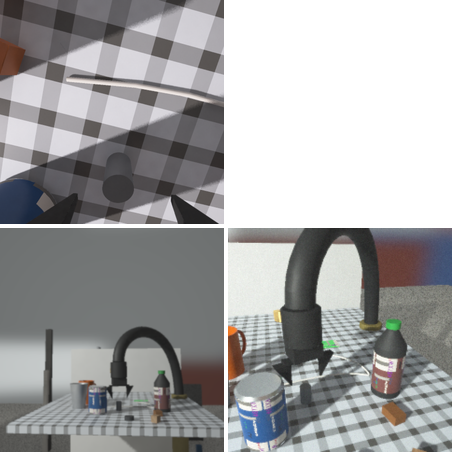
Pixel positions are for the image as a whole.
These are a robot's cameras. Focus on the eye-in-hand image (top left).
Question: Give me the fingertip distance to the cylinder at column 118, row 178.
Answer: Estimated at 0.014 meters.

